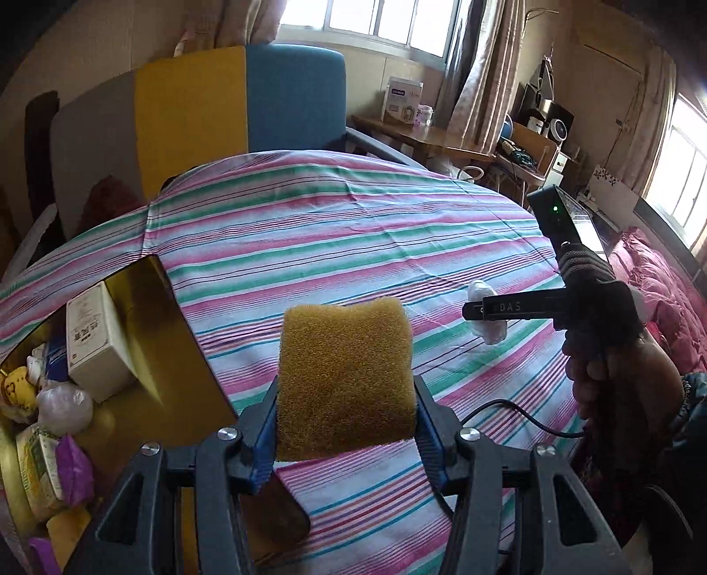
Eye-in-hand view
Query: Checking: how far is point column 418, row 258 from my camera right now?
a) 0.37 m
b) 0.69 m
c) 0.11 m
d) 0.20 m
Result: a
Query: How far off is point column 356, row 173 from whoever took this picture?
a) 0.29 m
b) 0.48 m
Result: b
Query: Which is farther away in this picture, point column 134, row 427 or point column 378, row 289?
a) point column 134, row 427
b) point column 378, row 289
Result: b
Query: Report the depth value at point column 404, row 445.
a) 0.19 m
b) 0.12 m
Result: a
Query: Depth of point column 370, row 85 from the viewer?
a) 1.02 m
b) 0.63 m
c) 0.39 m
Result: a
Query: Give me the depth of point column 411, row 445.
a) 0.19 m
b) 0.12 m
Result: a
